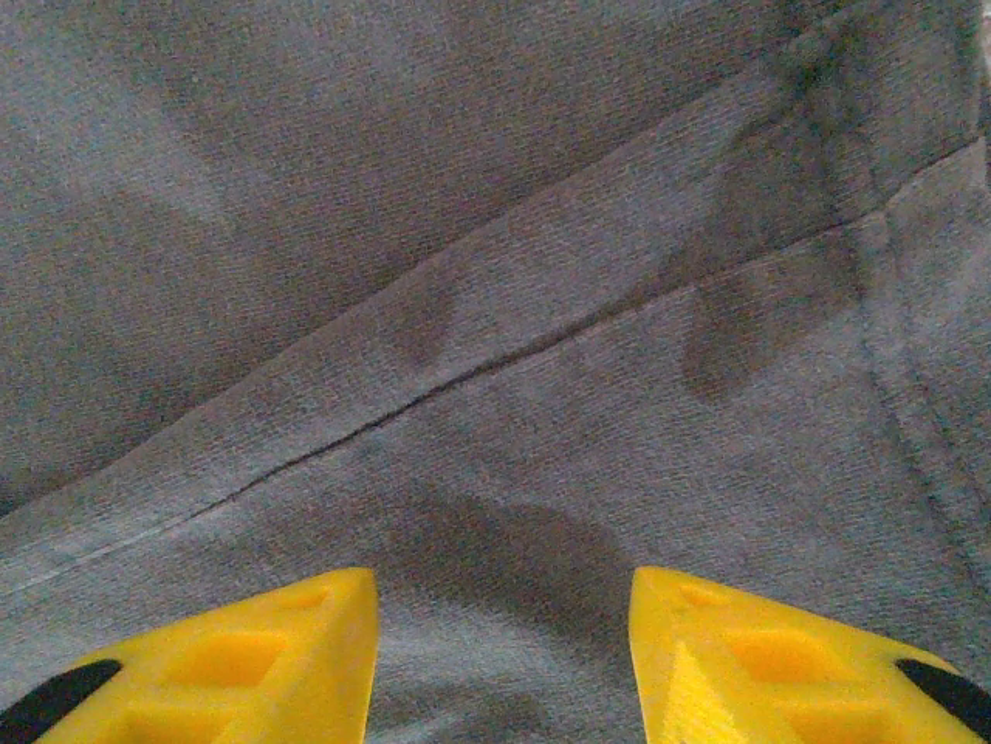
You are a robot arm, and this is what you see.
### Looking at the image, how far left or right of the fingertips is the cloth seen at column 624, row 278?
(a) 2 cm to the right (b) 2 cm to the left
(a)

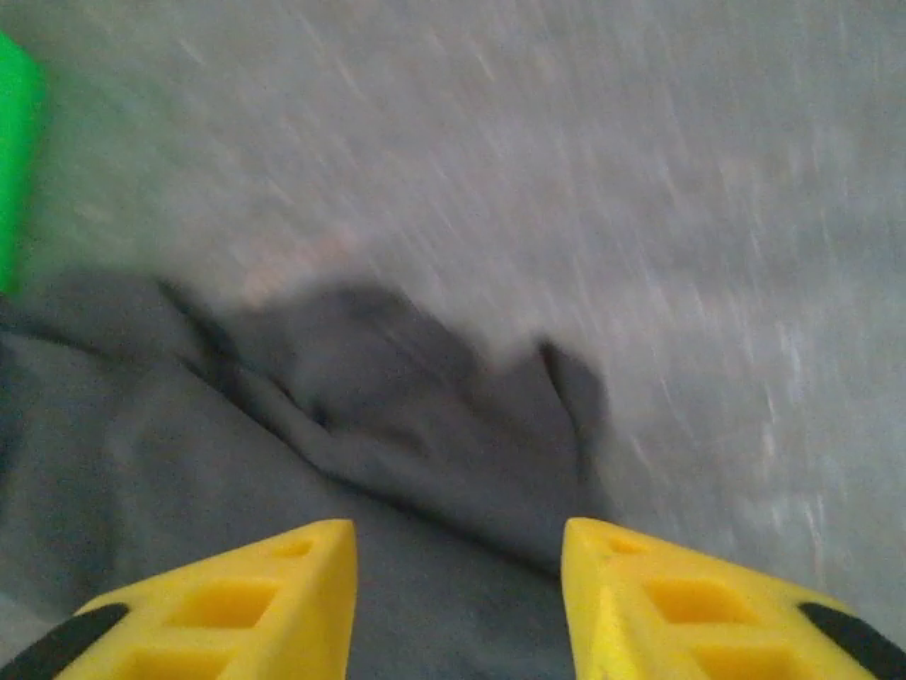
### Looking at the image, how far left or right of the fingertips is the cloth seen at column 174, row 435?
(a) 15 cm to the right (b) 15 cm to the left
(b)

